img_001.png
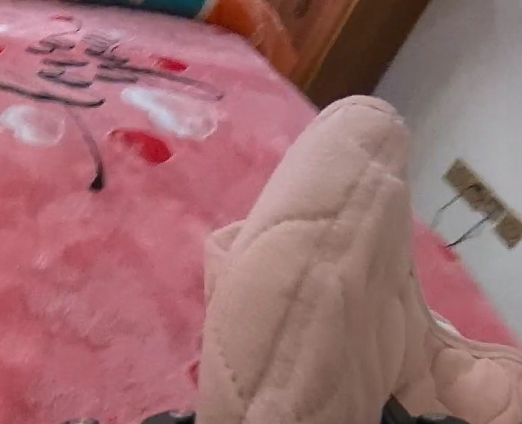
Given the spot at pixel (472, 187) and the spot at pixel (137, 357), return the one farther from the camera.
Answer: the spot at pixel (472, 187)
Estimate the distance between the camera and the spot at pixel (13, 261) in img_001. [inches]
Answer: about 9.1 inches
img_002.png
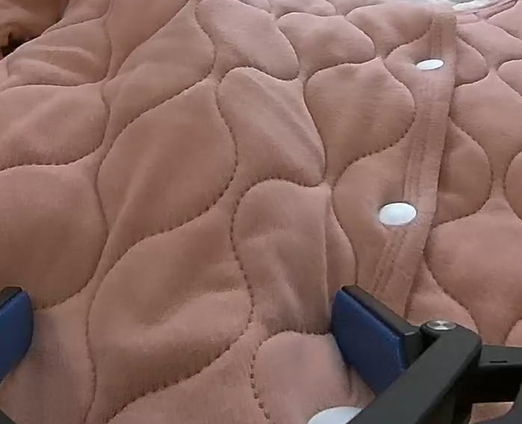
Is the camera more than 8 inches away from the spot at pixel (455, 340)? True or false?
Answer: false
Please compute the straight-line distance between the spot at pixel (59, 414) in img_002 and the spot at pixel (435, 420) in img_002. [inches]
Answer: about 3.6 inches
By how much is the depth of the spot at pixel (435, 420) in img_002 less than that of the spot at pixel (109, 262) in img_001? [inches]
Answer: 7.3 inches
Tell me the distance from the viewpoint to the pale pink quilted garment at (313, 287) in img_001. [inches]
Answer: about 3.7 inches
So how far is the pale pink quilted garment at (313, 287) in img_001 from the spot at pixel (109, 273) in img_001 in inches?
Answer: about 7.5 inches
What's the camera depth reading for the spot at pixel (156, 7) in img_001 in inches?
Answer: about 29.5 inches
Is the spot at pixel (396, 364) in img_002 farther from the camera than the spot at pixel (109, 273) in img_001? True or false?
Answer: false
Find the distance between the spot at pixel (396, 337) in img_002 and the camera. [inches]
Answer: about 4.0 inches
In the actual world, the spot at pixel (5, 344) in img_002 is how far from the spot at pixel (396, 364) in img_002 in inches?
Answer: about 3.1 inches
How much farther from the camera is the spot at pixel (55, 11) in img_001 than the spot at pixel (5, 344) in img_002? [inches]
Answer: 19.3 inches
